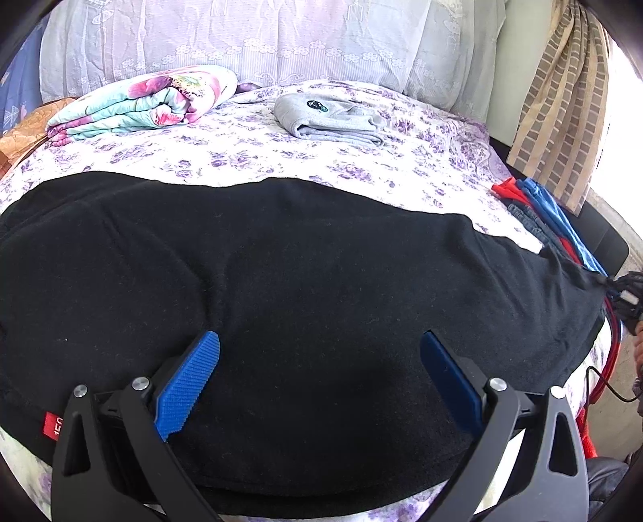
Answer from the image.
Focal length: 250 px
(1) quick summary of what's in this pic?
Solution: A large black garment is spread on a bed with a purple floral sheet, with a grey cloth and a colourful cloth behind it and two gripper fingers with blue pads in front.
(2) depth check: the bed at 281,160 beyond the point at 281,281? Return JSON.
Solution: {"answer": true}
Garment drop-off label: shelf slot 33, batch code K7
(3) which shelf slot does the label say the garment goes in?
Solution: It goes in shelf slot 33.
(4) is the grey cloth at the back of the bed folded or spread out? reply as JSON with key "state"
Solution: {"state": "folded"}
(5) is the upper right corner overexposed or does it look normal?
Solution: It's overexposed, with the area beside the curtain blown out to white.
